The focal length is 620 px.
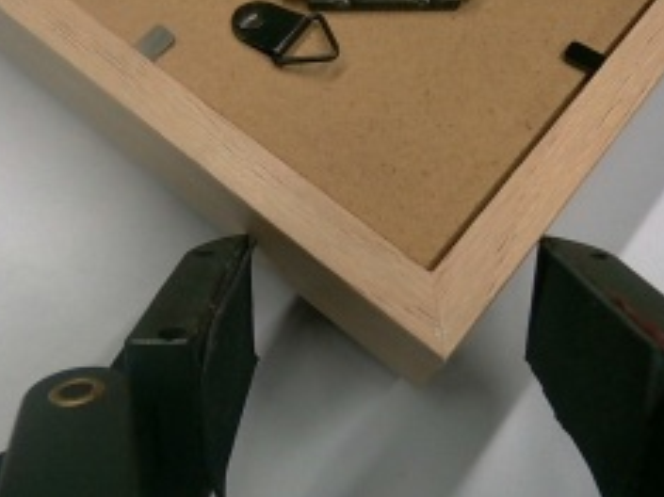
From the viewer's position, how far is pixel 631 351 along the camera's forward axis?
0.066m

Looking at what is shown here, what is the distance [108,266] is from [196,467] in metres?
0.063

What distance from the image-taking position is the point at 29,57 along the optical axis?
116 millimetres

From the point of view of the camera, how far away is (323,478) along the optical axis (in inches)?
4.18

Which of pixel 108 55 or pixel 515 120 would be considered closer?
pixel 108 55

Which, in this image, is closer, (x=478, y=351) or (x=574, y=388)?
(x=574, y=388)

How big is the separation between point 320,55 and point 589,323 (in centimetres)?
7.5

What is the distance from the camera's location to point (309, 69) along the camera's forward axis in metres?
0.121

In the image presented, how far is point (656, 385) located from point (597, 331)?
11mm

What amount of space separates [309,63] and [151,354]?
7.6 cm

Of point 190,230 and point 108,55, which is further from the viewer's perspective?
point 190,230

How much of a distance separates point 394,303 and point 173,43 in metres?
0.073

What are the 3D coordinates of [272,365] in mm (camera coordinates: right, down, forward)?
(-11, 22, 113)

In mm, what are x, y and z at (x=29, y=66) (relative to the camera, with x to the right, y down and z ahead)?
(-60, -36, 122)

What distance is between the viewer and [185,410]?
0.209 feet

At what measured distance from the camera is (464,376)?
11.5cm

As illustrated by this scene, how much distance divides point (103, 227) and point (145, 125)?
3.7cm

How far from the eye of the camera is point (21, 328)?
11.2 cm

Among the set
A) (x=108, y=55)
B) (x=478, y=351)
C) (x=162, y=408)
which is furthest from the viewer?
(x=478, y=351)

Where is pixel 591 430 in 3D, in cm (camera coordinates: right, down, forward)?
(3.2, 2.2, 7.4)

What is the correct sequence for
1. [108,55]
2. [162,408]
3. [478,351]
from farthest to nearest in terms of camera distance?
1. [478,351]
2. [108,55]
3. [162,408]

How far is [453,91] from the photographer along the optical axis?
0.393 ft

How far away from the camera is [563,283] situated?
3.15 inches
